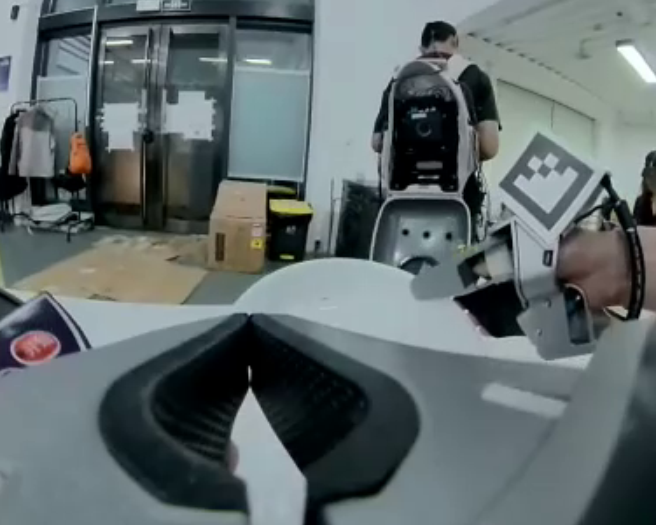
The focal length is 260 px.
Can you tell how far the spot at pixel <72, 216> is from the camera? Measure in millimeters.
Its depth is about 2047 millimeters.
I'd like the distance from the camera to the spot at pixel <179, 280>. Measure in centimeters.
Estimated at 185.3 centimeters.
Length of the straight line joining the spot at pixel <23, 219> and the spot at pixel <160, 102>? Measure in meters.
The distance is about 2.280 meters.
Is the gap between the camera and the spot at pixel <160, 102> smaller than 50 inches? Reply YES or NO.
NO
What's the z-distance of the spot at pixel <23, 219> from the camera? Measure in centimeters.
Depth: 177.7 centimeters.
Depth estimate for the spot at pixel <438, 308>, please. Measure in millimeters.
Somewhere near 279 millimeters.
